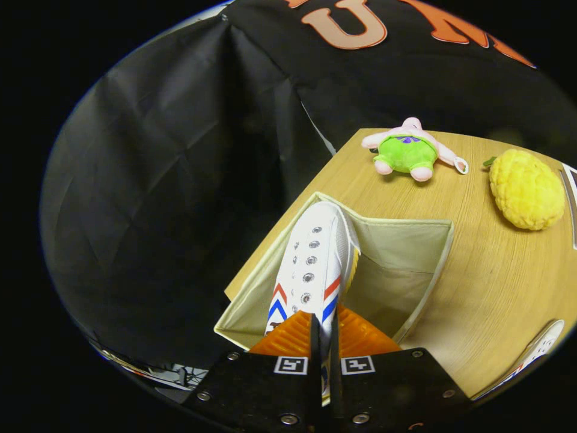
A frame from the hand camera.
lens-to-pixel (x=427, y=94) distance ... 44.3 centimetres
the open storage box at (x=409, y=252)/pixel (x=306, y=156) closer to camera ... the open storage box at (x=409, y=252)
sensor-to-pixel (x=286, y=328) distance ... 10.0 centimetres
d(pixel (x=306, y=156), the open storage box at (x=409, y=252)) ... 99.4 centimetres
